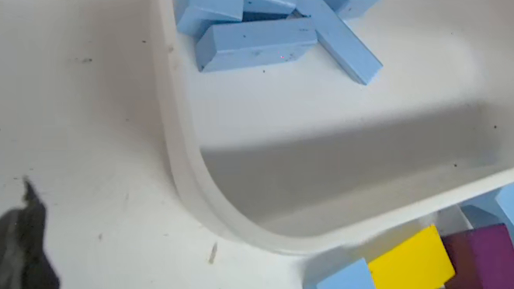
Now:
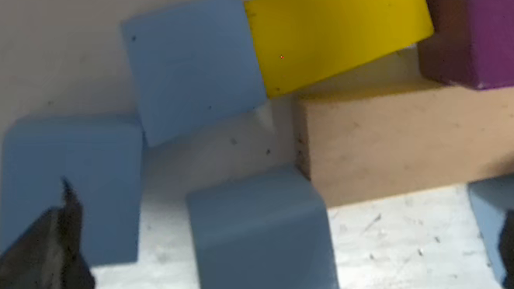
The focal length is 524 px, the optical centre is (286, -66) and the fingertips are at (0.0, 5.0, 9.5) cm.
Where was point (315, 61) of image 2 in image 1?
out of view
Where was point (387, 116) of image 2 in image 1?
out of view
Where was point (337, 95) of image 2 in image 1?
out of view
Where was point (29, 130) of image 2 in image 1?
out of view
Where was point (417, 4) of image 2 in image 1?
[443, 256]
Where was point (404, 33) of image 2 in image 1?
[441, 274]
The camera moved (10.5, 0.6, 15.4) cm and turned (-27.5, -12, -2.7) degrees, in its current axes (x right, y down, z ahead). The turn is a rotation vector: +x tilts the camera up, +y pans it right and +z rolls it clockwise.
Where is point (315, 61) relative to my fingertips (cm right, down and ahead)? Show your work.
In image 1: out of view, so can't triangulate
Estimated depth ~ 13.7 cm
Right of the camera ~ 0.8 cm
Down from the camera ~ 3.1 cm
Offset = (right, down, depth) - fingertips = (0.8, 3.1, 13.7) - (0.0, 5.0, 9.5) = (0.8, -1.9, 4.2) cm
Between the fingers? no
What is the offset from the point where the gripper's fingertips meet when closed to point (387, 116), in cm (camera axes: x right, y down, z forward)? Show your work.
In image 1: out of view, so can't triangulate
Estimated depth ~ 13.8 cm
Right of the camera ~ 2.6 cm
Down from the camera ~ 4.5 cm
Offset = (right, down, depth) - fingertips = (2.6, 4.5, 13.8) - (0.0, 5.0, 9.5) = (2.6, -0.5, 4.3) cm
Between the fingers? no
